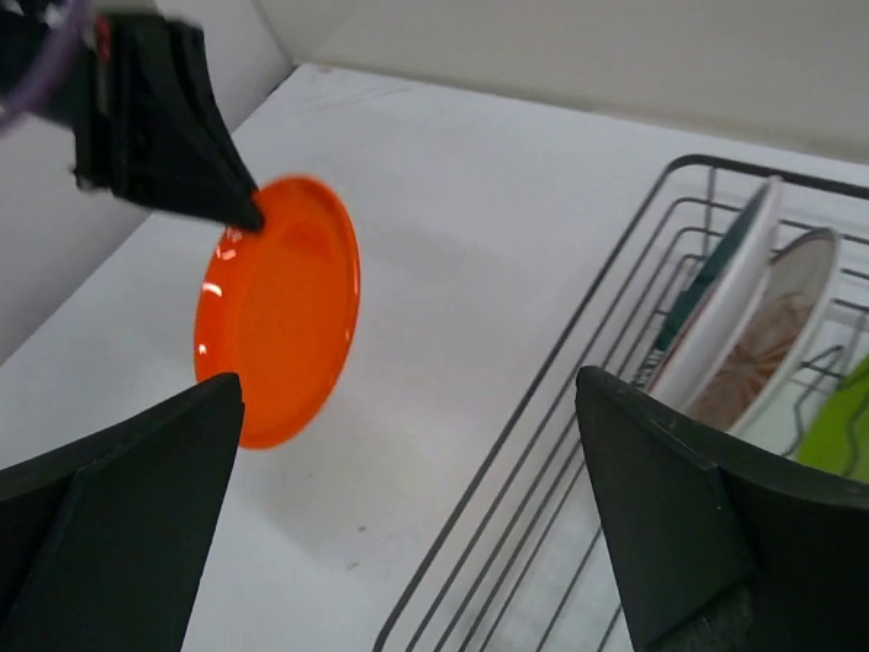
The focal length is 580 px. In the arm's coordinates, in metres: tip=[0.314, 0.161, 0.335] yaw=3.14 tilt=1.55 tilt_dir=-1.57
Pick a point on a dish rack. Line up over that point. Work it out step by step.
Dish rack: pixel (515, 576)
Spot straight below the gripper: (548, 614)
Gap right in the image ~ -0.019 m
Gap up in the image ~ 0.025 m
Image right, in the arm's axes = (cos(yaw), sin(yaw)) = (cos(3.14), sin(3.14)) = (-1.000, 0.002)
Image up, in the arm's axes = (-sin(yaw), cos(yaw)) = (-0.002, -1.000)
Move = gap right * image right + gap up * image up = -0.019 * (-1.000, 0.002) + 0.025 * (-0.002, -1.000) = (0.019, -0.025) m
Goal = tip + move = (0.314, 0.161) + (0.019, -0.025) = (0.333, 0.136) m
Length of the move = sqrt(0.019**2 + (-0.025)**2) = 0.031 m
Already lined up (within 0.02 m)? 0.031 >= 0.02, so no
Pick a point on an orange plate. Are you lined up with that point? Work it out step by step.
Orange plate: pixel (282, 288)
Spot straight below the gripper: (548, 614)
Gap right in the image ~ -0.101 m
Gap up in the image ~ 0.129 m
Image right, in the arm's axes = (cos(yaw), sin(yaw)) = (cos(3.14), sin(3.14)) = (-1.000, 0.002)
Image up, in the arm's axes = (-sin(yaw), cos(yaw)) = (-0.002, -1.000)
Move = gap right * image right + gap up * image up = -0.101 * (-1.000, 0.002) + 0.129 * (-0.002, -1.000) = (0.101, -0.129) m
Goal = tip + move = (0.314, 0.161) + (0.101, -0.129) = (0.415, 0.032) m
Length of the move = sqrt(0.101**2 + (-0.129)**2) = 0.164 m
Lined up (within 0.02 m)? 0.164 >= 0.02, so no
